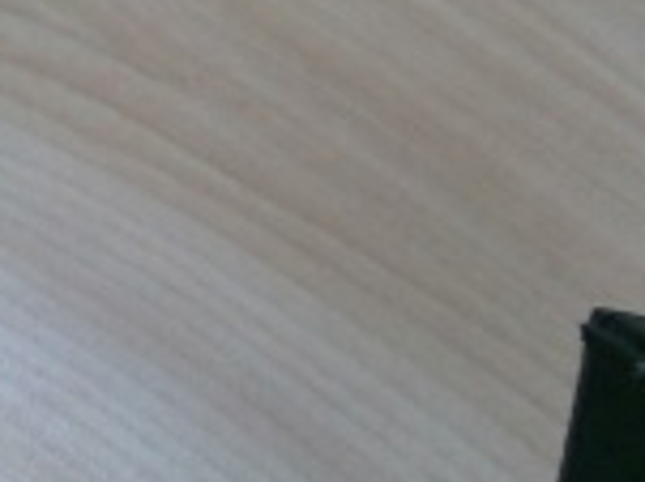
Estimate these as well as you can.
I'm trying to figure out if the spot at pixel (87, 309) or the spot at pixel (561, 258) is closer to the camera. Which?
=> the spot at pixel (87, 309)
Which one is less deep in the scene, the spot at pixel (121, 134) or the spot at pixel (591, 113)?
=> the spot at pixel (121, 134)
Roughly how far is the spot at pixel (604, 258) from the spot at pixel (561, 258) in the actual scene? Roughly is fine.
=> 1 centimetre
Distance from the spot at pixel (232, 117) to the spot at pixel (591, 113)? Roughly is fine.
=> 9 centimetres
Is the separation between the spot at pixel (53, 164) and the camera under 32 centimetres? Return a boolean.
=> true
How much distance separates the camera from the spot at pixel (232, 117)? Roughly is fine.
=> 23 centimetres
